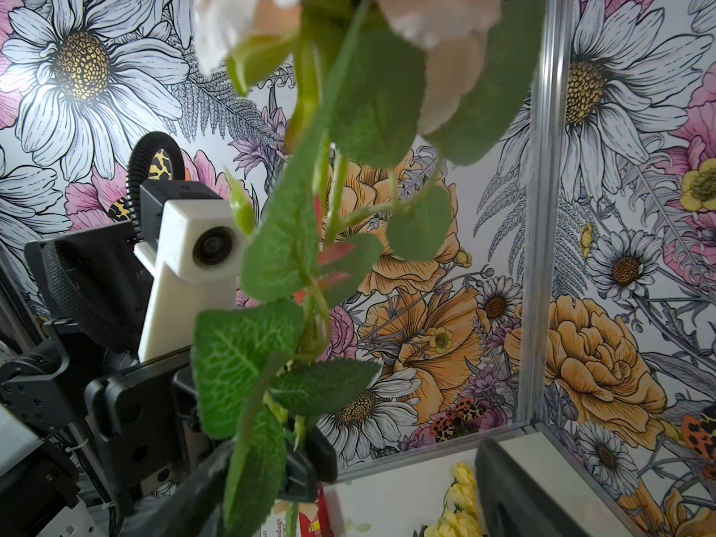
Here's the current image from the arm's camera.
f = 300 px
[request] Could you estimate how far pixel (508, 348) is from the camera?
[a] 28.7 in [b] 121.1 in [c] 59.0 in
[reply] a
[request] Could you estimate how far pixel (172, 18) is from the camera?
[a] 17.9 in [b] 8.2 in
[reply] a
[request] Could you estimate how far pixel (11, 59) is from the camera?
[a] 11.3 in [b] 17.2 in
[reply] b
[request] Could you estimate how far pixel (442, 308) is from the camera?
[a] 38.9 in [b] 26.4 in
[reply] b
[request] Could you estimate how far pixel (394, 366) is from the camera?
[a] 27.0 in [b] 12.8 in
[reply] a
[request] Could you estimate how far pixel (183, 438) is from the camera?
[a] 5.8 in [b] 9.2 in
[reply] a
